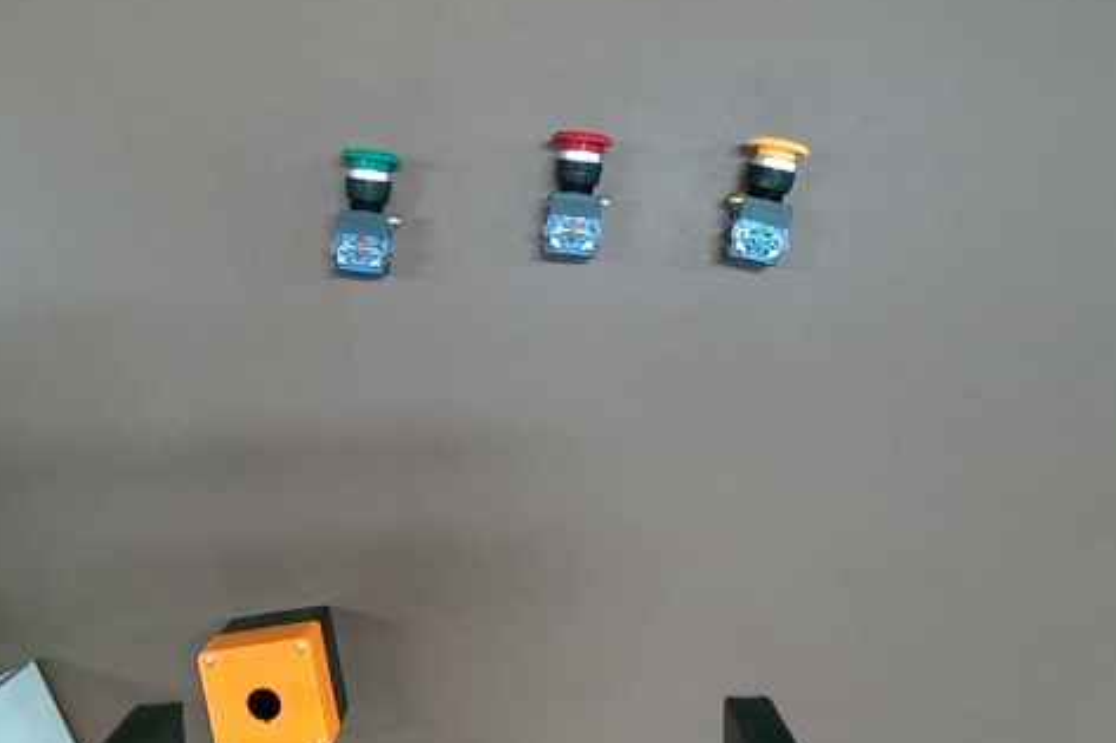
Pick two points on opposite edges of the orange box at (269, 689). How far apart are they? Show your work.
Physical size ≈ 8.5 cm
Endpoints: (205, 701), (339, 676)
Size in the image = √((339 - 205)² + (701 - 676)²) = 136 px
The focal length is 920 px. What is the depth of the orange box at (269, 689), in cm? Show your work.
Depth = focal length · physical size / size in the image = 920 · 8.5 / 136 = 57.5 cm
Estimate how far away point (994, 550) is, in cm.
62.4
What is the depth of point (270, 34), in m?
0.592
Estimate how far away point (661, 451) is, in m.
0.620
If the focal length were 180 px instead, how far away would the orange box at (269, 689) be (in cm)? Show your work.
Depth = focal length · physical size / size in the image = 180 · 8.5 / 136 = 11.2 cm
